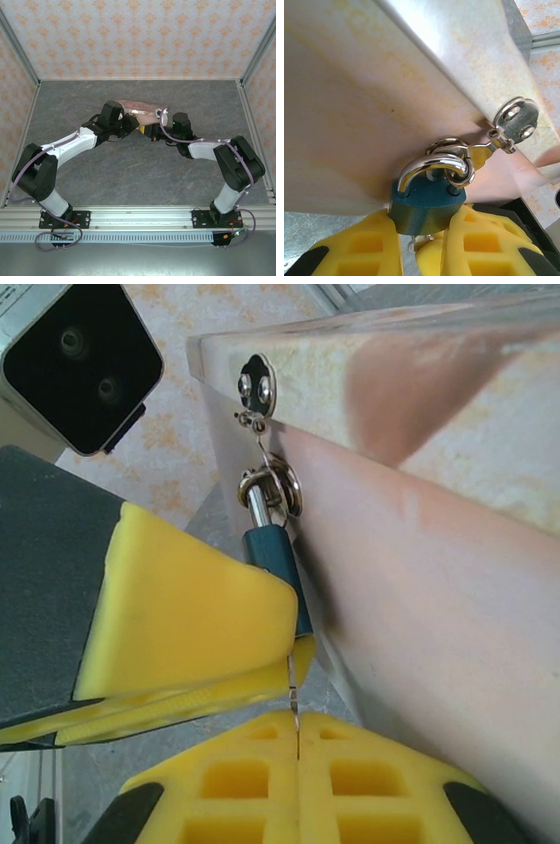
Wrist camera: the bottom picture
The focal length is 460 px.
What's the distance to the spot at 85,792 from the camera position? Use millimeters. 454 mm.
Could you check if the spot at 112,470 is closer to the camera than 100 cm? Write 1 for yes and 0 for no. 1
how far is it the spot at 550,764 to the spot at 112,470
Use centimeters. 65.9 cm.
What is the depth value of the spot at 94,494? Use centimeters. 8.4 cm.
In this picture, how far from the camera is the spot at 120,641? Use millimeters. 75 mm.
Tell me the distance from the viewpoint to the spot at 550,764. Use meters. 0.048 m.
